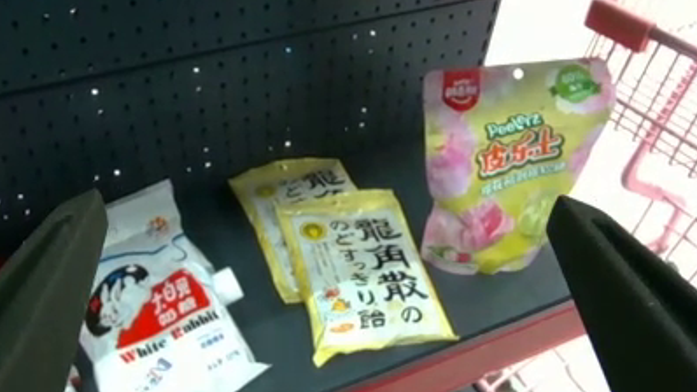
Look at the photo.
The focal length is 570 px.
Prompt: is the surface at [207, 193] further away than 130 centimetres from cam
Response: no

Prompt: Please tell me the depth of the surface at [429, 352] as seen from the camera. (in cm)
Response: 52.0

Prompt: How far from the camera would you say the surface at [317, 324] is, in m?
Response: 0.505

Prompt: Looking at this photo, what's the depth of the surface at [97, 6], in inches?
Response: 19.1

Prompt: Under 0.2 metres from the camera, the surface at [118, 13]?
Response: no

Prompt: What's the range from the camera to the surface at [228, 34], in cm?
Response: 55.8

